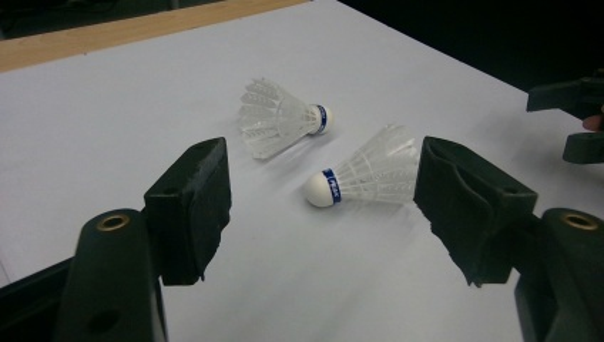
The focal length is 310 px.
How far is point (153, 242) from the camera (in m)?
0.070
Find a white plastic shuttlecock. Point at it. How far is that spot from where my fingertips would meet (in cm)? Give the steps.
Where the fingertips would meet: at (329, 176), depth ~ 11.2 cm
White plastic shuttlecock: at (278, 118), depth ~ 27.2 cm
Forward = object depth - fingertip depth = 27.2 - 11.2 = 16.0 cm
Right of the fingertips ~ -3.1 cm
Down from the fingertips ~ -4.8 cm
Distance = sqrt(forward**2 + right**2 + down**2) = sqrt(16.0**2 + (-3.1)**2 + (-4.8)**2) = 17.0 cm
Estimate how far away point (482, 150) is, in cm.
31.8
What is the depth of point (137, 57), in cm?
32.9
